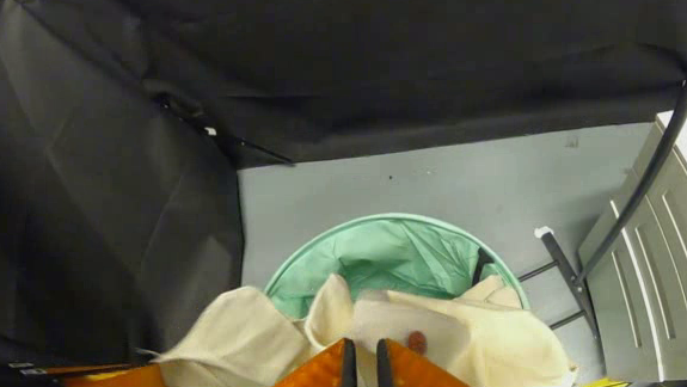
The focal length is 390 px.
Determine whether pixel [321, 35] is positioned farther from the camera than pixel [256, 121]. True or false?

false

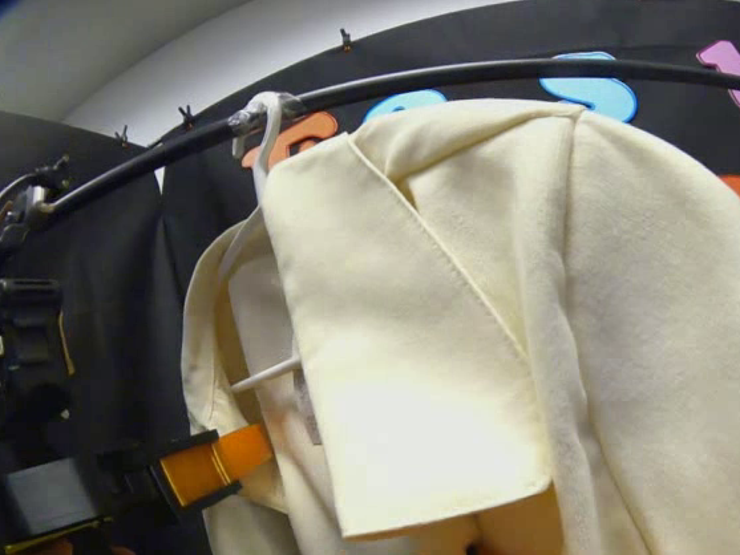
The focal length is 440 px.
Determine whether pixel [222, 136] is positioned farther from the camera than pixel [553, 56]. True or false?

false

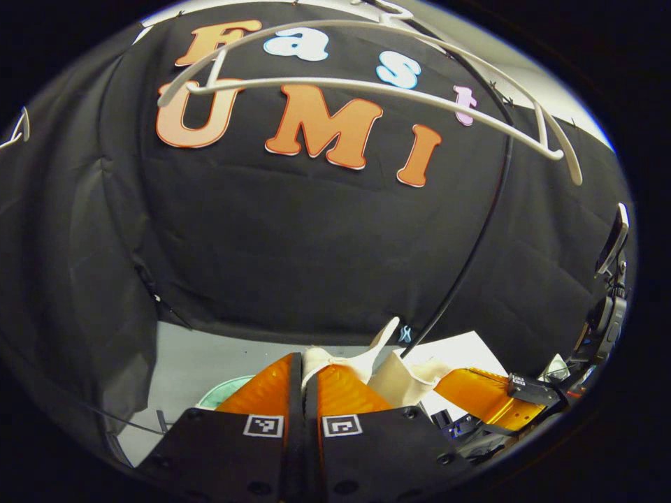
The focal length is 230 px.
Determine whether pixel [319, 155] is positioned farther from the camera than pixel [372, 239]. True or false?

false

